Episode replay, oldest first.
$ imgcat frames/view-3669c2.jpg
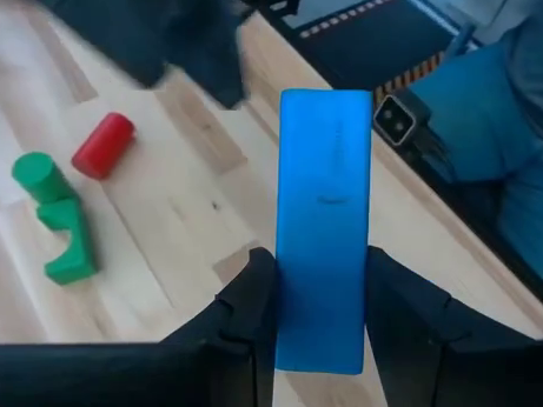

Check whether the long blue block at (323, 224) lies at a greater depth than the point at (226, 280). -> Nope.
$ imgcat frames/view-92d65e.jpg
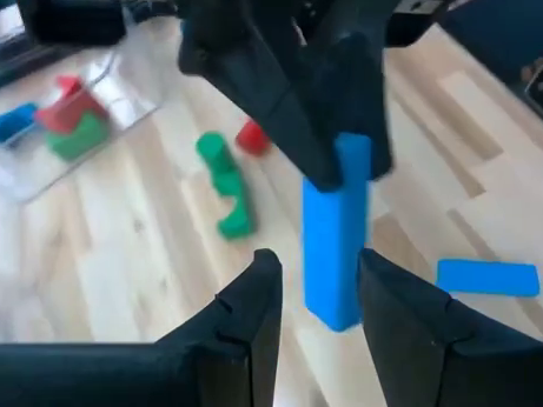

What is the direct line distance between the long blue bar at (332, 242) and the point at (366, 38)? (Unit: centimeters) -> ~7.8 cm.
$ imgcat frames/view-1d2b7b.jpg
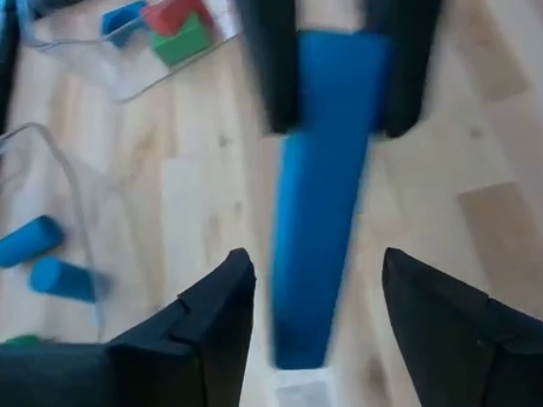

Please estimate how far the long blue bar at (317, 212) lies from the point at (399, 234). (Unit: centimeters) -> ~24.6 cm.
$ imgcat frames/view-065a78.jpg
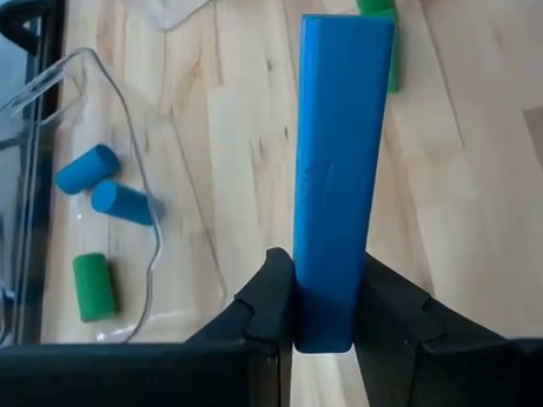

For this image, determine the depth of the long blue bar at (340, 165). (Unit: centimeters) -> ~7.4 cm.
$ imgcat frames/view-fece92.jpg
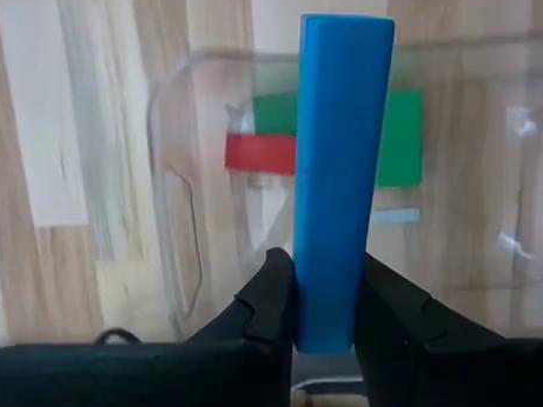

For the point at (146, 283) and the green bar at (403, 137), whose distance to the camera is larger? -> The point at (146, 283).
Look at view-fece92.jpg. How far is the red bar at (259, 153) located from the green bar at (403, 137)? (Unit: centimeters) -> ~9.2 cm.
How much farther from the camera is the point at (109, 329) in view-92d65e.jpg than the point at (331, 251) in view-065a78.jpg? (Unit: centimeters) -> 28.3 cm.
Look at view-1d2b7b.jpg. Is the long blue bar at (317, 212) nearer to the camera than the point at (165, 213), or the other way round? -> The long blue bar at (317, 212).
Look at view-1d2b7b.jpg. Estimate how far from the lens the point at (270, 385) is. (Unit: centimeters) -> ~29.0 cm.
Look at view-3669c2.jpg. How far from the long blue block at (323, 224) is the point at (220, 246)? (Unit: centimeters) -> ~25.0 cm.
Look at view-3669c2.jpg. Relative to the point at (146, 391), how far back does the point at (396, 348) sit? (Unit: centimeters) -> ~3.9 cm.
